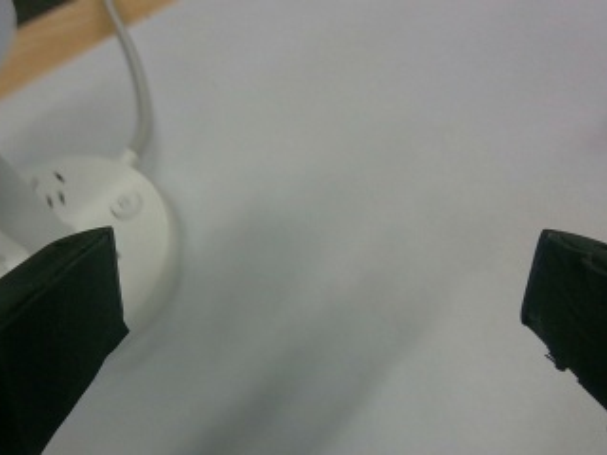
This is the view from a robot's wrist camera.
viewer distance to the point at (93, 137) - 27.2 centimeters
distance from the point at (554, 23) to the point at (277, 370) - 34.8 centimeters
camera-nearest of the point at (554, 23) and the point at (277, 370) - the point at (277, 370)
